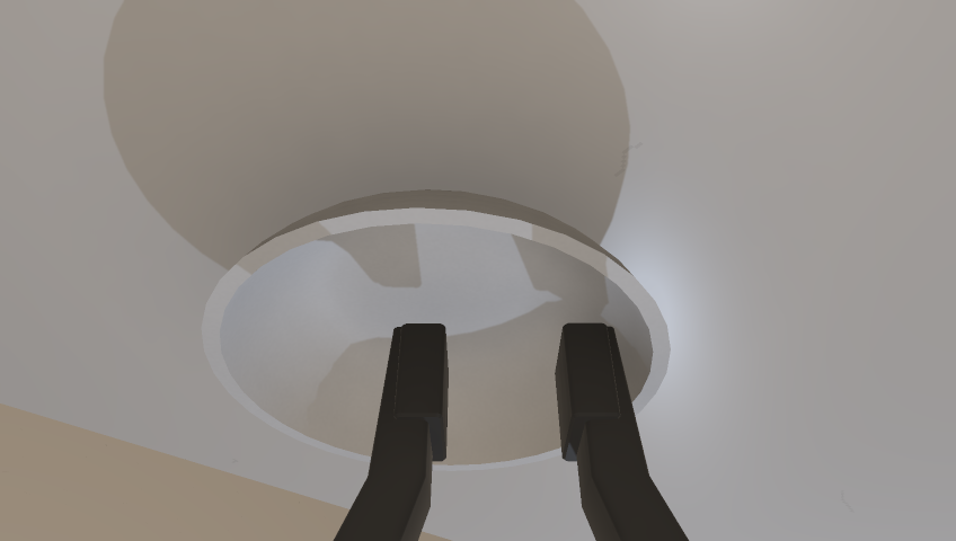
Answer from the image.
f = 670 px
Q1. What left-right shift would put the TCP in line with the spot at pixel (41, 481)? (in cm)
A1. 25.5cm to the left.

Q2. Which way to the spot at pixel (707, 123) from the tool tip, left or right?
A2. Right.

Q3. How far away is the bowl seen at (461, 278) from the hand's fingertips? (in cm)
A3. 1.6cm.

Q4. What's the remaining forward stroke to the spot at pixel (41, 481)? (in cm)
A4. 8.0cm.

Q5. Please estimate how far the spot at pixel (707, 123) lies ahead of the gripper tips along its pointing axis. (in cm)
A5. 1.6cm.

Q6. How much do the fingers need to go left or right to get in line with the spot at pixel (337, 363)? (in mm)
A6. 35mm to the left.

